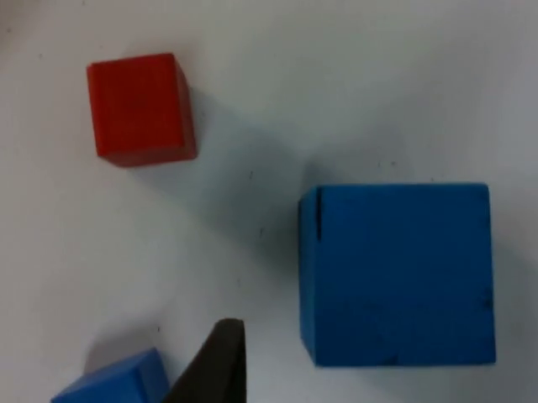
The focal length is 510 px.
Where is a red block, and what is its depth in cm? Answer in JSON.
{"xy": [139, 104], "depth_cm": 16.7}
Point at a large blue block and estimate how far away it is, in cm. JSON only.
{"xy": [395, 272], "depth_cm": 14.2}
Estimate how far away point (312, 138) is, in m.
0.20
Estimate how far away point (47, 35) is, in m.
0.20
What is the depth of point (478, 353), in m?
0.14
